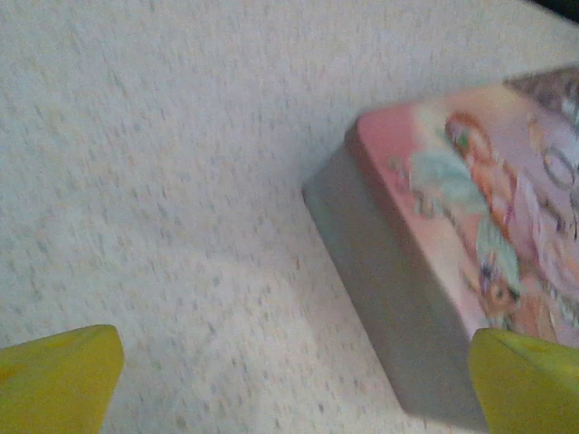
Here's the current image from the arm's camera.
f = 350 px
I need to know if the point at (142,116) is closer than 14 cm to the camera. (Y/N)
N

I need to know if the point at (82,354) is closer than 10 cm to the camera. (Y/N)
Y

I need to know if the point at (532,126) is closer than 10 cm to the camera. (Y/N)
N

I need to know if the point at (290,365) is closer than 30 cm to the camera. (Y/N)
Y

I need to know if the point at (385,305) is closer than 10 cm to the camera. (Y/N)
N

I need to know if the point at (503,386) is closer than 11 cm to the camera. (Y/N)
Y

